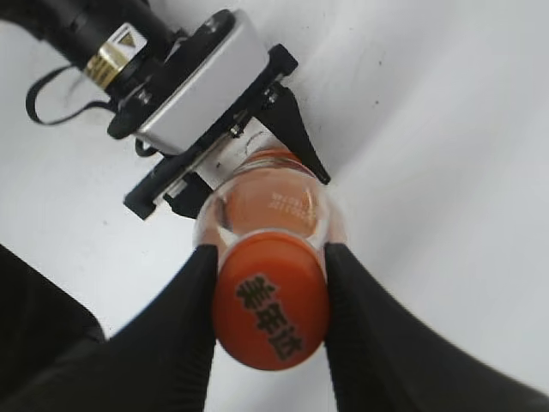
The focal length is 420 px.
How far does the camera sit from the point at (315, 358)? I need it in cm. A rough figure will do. 35cm
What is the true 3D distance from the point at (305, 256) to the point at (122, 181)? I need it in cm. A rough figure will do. 27cm
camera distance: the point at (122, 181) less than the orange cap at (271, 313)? no
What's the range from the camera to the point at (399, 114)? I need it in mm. 324mm
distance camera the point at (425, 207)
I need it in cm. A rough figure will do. 33cm
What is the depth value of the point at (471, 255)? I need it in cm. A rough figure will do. 34cm
